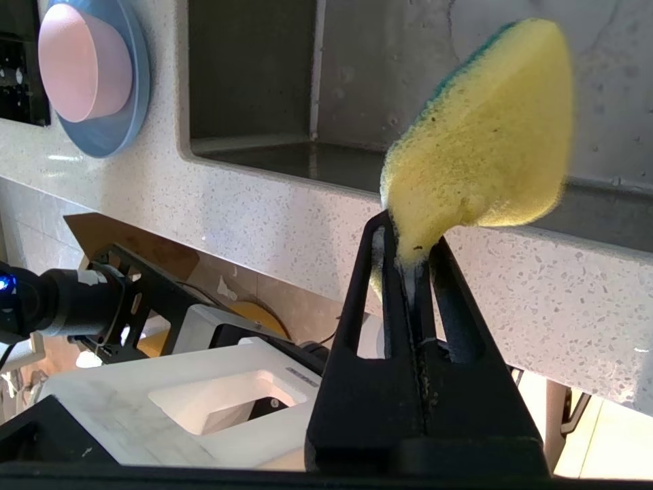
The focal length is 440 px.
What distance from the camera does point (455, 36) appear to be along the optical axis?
490mm

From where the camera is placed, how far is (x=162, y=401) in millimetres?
339

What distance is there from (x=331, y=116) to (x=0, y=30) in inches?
21.19

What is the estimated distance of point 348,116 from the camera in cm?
60.2

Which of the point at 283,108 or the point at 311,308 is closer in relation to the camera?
the point at 283,108

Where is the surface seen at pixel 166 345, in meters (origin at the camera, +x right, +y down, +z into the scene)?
(-0.203, 0.127, 0.571)

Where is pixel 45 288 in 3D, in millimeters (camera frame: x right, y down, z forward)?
(-337, 52, 547)

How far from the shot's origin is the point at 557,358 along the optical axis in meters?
0.292

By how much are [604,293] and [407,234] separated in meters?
0.218

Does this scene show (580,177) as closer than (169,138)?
Yes

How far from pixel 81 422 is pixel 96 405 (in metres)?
0.020

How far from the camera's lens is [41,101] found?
65.4cm

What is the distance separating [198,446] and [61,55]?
1.477 feet

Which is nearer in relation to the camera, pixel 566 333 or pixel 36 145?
pixel 566 333

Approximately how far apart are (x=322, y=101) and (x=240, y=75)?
0.127m

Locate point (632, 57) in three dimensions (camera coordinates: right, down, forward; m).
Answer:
(0.291, -0.179, 0.391)

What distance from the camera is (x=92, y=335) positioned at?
0.615m

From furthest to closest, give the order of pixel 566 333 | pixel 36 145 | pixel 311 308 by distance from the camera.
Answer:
pixel 311 308 → pixel 36 145 → pixel 566 333

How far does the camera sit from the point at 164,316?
1.911 ft

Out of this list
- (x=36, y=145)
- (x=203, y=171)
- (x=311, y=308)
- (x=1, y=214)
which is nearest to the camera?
(x=203, y=171)

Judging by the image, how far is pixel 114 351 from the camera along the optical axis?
62.9 centimetres

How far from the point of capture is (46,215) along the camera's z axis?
2.851m

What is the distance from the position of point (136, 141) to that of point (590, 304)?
20.00 inches
